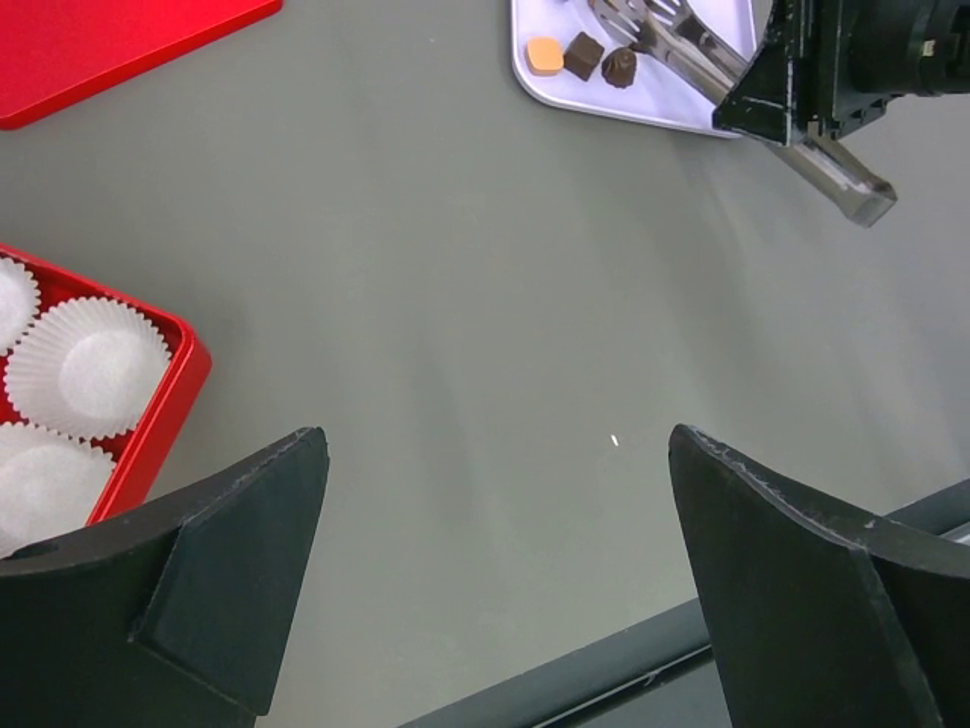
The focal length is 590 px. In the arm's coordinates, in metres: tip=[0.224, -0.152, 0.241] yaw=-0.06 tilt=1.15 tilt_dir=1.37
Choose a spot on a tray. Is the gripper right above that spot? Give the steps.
Tray: at (658, 99)
Spot straight below the gripper: (390, 487)
Error right in the picture ≈ 0.200 m
Error up in the picture ≈ 0.309 m
Picture right, in the arm's axes = (cos(yaw), sin(yaw)) = (cos(-0.06), sin(-0.06)) = (0.998, -0.060)
Picture up, in the arm's axes = (-sin(yaw), cos(yaw)) = (0.060, 0.998)
Move = error right × picture right + error up × picture up = 0.200 × (0.998, -0.060) + 0.309 × (0.060, 0.998) = (0.218, 0.296) m
Goal = tip + move = (0.224, -0.152) + (0.218, 0.296) = (0.442, 0.144) m
Distance to move = √(0.218² + 0.296²) = 0.368 m
Lined up (within 0.02 m)? 0.368 ≥ 0.02, so no
